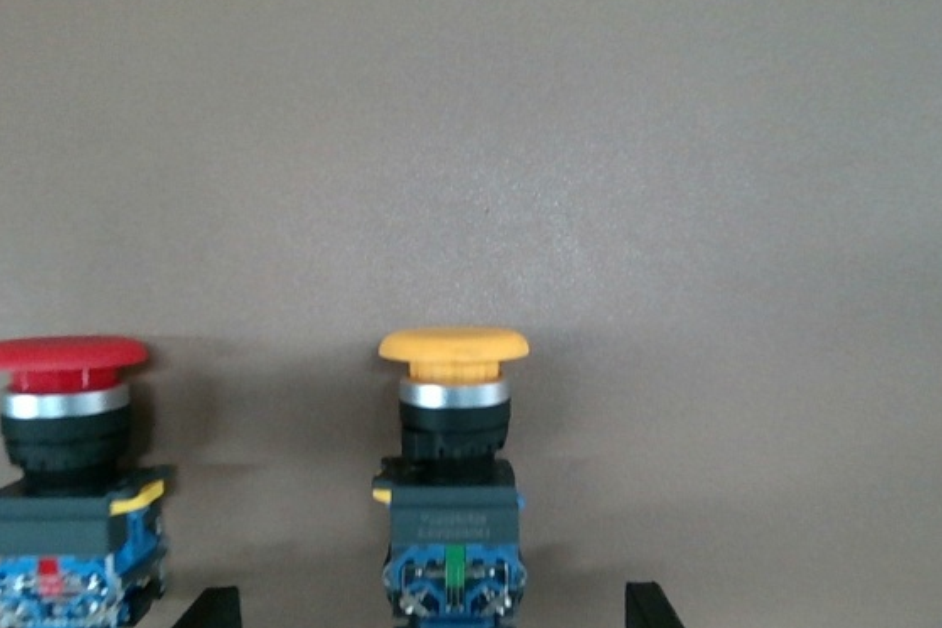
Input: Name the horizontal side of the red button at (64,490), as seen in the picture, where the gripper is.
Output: right
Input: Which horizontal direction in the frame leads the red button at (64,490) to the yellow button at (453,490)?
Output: right
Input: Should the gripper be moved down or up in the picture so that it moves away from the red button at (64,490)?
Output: down
